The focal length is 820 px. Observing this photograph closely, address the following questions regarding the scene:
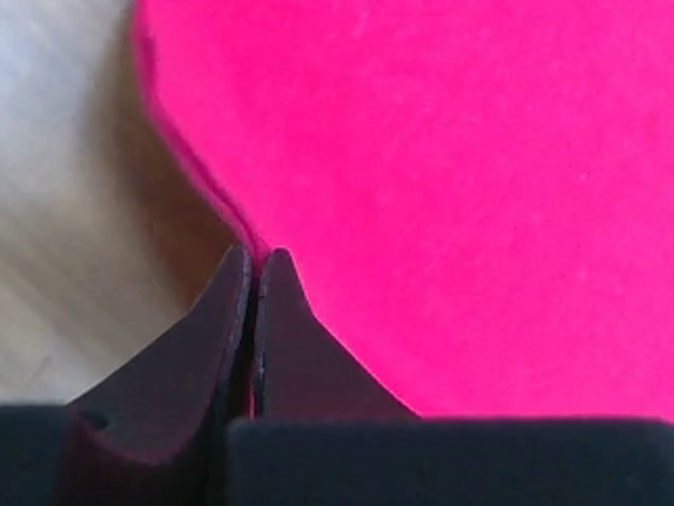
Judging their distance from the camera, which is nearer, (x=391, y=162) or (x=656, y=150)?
(x=391, y=162)

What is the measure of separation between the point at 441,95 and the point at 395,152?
0.028 metres

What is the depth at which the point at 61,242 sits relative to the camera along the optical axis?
9.67 inches

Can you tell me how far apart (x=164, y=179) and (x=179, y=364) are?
173mm

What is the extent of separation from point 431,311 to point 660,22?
16.1cm

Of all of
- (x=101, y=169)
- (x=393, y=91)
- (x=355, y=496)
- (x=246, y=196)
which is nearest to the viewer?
(x=355, y=496)

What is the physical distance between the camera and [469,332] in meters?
0.320

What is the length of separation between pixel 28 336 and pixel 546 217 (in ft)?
0.649

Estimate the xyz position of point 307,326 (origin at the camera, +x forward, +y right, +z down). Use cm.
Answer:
(10.5, -0.4, 0.9)

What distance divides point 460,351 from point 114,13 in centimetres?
17.6

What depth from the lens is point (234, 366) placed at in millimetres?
94

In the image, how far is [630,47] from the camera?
1.112 feet

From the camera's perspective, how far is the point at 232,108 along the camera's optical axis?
0.264 meters

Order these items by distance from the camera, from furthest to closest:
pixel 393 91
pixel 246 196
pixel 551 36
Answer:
pixel 551 36 → pixel 393 91 → pixel 246 196

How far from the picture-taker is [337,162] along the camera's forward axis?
284 millimetres

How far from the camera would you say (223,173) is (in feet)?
0.870

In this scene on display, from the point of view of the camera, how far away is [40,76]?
9.26 inches

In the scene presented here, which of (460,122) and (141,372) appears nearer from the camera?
(141,372)

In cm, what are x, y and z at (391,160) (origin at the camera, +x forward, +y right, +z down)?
(29.4, 1.9, -3.3)

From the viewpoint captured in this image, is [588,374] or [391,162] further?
[588,374]

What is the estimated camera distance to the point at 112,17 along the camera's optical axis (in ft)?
0.794

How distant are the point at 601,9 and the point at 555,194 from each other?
7.8 cm

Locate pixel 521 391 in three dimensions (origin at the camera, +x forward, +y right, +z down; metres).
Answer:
(0.335, 0.072, 0.054)
